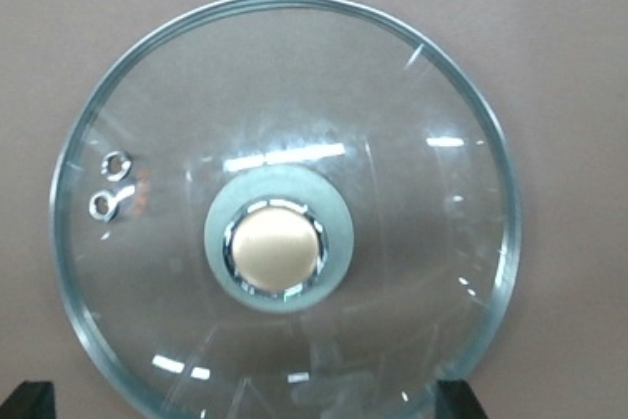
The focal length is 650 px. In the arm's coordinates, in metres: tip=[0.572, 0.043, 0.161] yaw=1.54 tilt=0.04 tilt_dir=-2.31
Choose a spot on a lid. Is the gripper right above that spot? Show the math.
Lid: pixel (288, 198)
Going straight down, the gripper lands at: (273, 276)
Offset right in the picture ≈ 0.006 m
Offset up in the picture ≈ 0.033 m
Picture right, in the arm's axes = (cos(yaw), sin(yaw)) = (cos(1.54), sin(1.54)) = (0.031, 1.000)
Picture up, in the arm's axes = (-sin(yaw), cos(yaw)) = (-1.000, 0.031)
Move = offset right × picture right + offset up × picture up = 0.006 × (0.031, 1.000) + 0.033 × (-1.000, 0.031) = (-0.033, 0.007) m
Target = tip + move = (0.572, 0.043) + (-0.033, 0.007) = (0.539, 0.050) m
Distance to move = √((-0.033)² + 0.007²) = 0.034 m
Lined up (within 0.02 m)? 0.034 ≥ 0.02, so no
